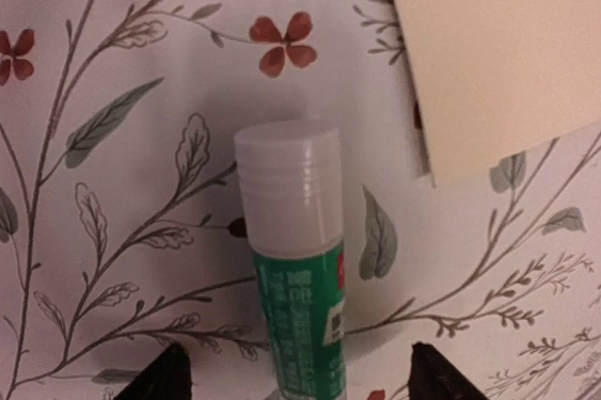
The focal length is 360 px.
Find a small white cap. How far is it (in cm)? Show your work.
Location: (287, 159)
Opposite edges: (242, 194), (340, 184)
Apparent size = sqrt((340 - 242)^2 + (194 - 184)^2) = 99 px
True size ≈ 1.9 cm
Distance = focal length * true size / apparent size = 360 * 1.9 / 99 = 6.9 cm
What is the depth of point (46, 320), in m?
0.08
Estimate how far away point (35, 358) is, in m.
0.09
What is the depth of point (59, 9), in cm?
6.1
